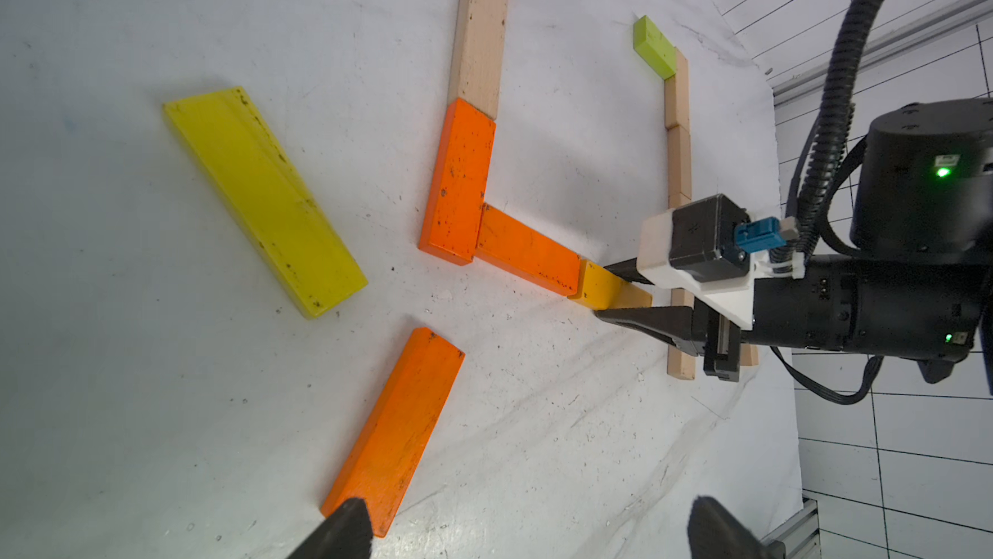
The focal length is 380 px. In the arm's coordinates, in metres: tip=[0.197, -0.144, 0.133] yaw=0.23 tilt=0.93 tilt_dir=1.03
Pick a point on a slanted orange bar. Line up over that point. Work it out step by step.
Slanted orange bar: at (391, 444)
Going straight down, the gripper lands at: (363, 447)
Gap right in the image ≈ 0.012 m
Gap up in the image ≈ 0.000 m
Image right, in the arm's axes = (cos(yaw), sin(yaw)) = (cos(0.23), sin(0.23)) = (0.974, 0.228)
Image up, in the arm's axes = (-sin(yaw), cos(yaw)) = (-0.228, 0.974)
Move = gap right * image right + gap up * image up = 0.012 * (0.974, 0.228) + 0.000 * (-0.228, 0.974) = (0.012, 0.003) m
Goal = tip + move = (0.197, -0.144) + (0.012, 0.003) = (0.209, -0.141) m
Length of the move = sqrt(0.012^2 + 0.003^2) = 0.012 m
Lined up to begin with (within 0.02 m)? 0.012 < 0.02, so yes
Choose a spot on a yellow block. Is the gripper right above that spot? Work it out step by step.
Yellow block: at (218, 120)
Going straight down, the gripper lands at: (363, 447)
Gap right in the image ≈ -0.062 m
Gap up in the image ≈ 0.120 m
Image right, in the arm's axes = (cos(yaw), sin(yaw)) = (cos(0.23), sin(0.23)) = (0.974, 0.228)
Image up, in the arm's axes = (-sin(yaw), cos(yaw)) = (-0.228, 0.974)
Move = gap right * image right + gap up * image up = -0.062 * (0.974, 0.228) + 0.120 * (-0.228, 0.974) = (-0.088, 0.103) m
Goal = tip + move = (0.197, -0.144) + (-0.088, 0.103) = (0.109, -0.041) m
Length of the move = sqrt((-0.088)^2 + 0.103^2) = 0.135 m
Lined up (within 0.02 m)? 0.135 >= 0.02, so no
